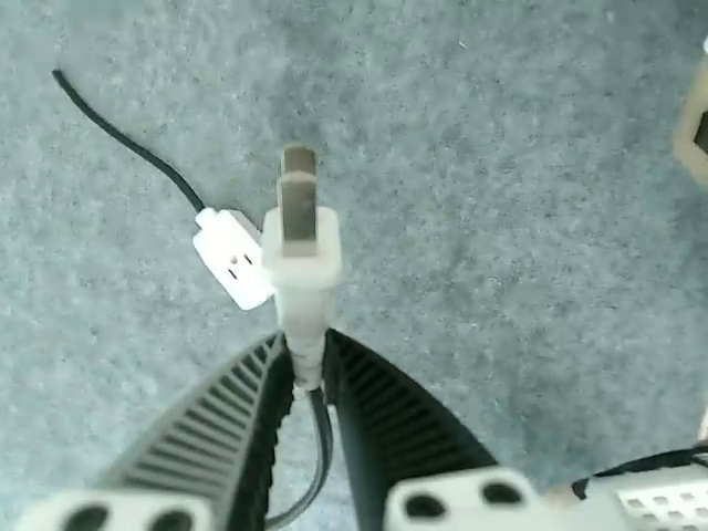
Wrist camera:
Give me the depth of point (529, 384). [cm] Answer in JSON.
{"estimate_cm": 24.8}
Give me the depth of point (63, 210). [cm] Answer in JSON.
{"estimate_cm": 26.5}
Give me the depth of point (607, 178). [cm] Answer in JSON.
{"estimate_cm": 22.1}
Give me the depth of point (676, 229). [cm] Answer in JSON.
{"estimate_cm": 22.4}
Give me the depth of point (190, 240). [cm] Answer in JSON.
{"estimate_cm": 25.8}
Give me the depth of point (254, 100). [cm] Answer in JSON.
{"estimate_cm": 23.6}
